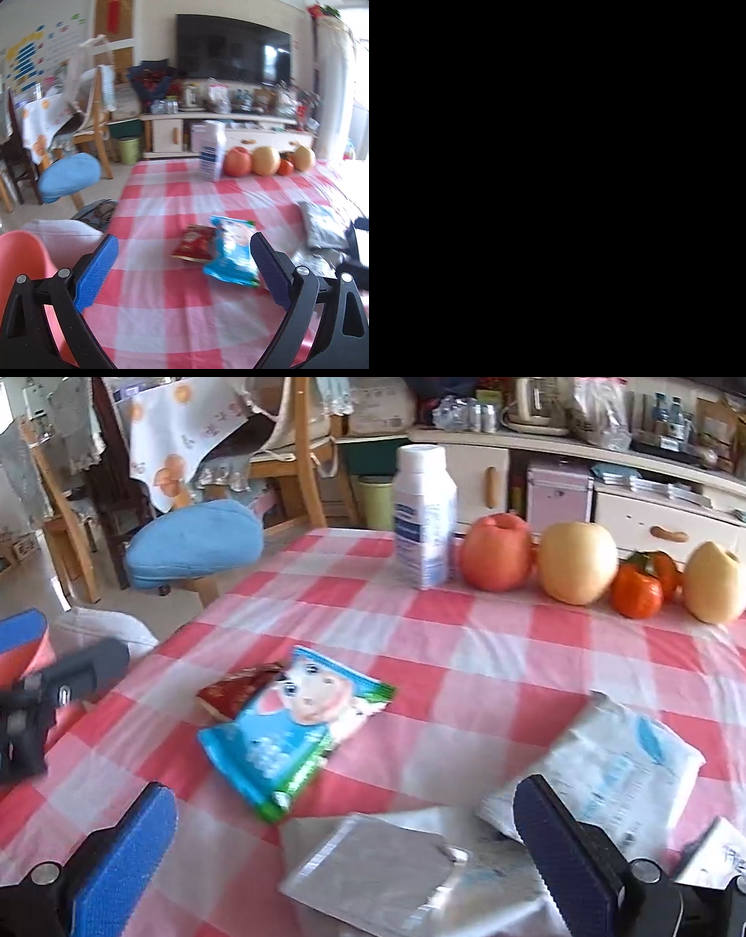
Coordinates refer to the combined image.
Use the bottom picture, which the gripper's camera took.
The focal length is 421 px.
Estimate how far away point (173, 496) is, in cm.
126.7
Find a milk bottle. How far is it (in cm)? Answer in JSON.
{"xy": [424, 519], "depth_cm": 35.6}
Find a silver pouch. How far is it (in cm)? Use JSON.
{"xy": [371, 876], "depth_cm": 15.7}
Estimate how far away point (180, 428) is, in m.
1.143
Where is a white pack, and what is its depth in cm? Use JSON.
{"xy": [611, 759], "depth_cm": 19.3}
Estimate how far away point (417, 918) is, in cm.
13.8
